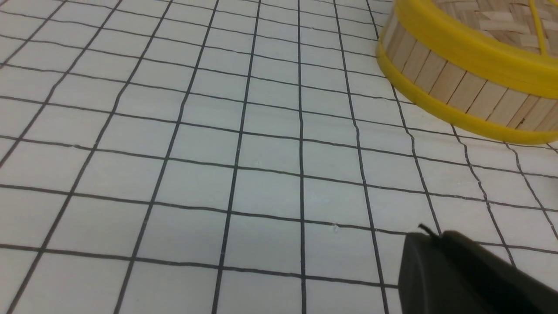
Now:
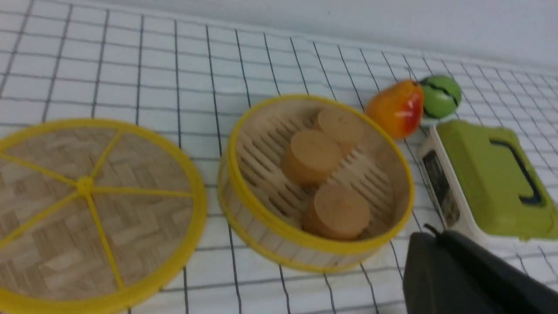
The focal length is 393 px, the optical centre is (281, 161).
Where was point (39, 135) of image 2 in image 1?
out of view
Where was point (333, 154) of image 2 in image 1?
hidden
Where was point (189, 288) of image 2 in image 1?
[357, 118]
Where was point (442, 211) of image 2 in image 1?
out of view
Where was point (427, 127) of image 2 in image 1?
out of view
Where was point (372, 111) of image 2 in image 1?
hidden
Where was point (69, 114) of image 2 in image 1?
out of view
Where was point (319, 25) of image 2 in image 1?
out of view
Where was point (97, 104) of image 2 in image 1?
out of view
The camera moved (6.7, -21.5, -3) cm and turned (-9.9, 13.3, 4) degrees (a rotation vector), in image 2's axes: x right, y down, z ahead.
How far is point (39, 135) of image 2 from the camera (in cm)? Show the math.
Same point in image 1: out of view, so can't triangulate
Depth by eye ~ 38.8 cm
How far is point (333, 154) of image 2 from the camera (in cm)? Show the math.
Same point in image 1: hidden, so can't triangulate
Depth by eye ~ 44.0 cm
